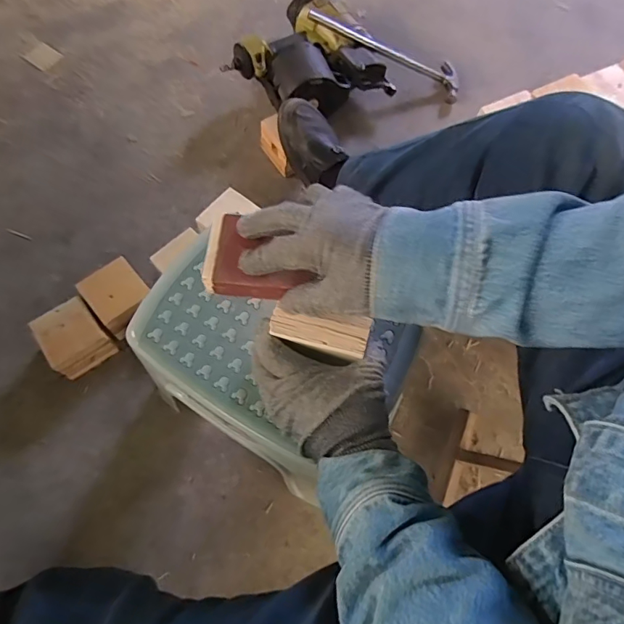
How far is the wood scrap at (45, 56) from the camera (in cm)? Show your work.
Edges: (32, 48), (55, 65)
Physical span ≈ 6.7 cm
Span in pixels = √((55 − 32)² + (65 − 48)²) = 29 px
Focal length ≈ 460 px
Distance from the camera = focal length × physical span ÷ span in pixels = 460 × 6.7 ÷ 29 = 106.3 cm
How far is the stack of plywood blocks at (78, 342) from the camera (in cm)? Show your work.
Edges: (54, 307), (92, 369)
Physical span ≈ 12.3 cm
Span in pixels = √((92 − 54)² + (369 − 307)²) = 73 px
Distance from the camera = focal length × physical span ÷ span in pixels = 460 × 12.3 ÷ 73 = 77.5 cm
